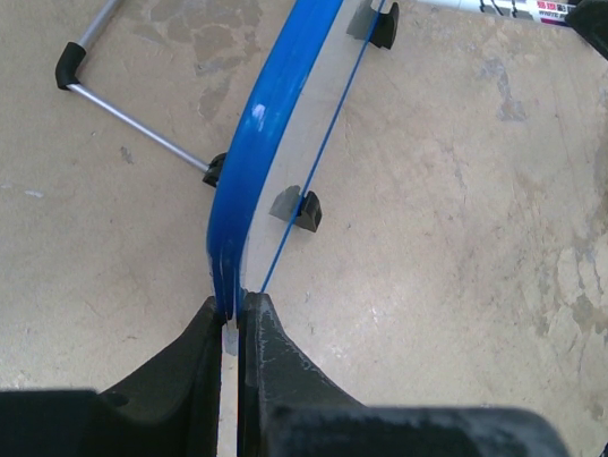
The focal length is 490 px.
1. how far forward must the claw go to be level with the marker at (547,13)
0.14 m.
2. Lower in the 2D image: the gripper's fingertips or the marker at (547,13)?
The gripper's fingertips.
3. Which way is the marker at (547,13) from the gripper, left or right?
Right.
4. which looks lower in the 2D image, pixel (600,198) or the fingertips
The fingertips.
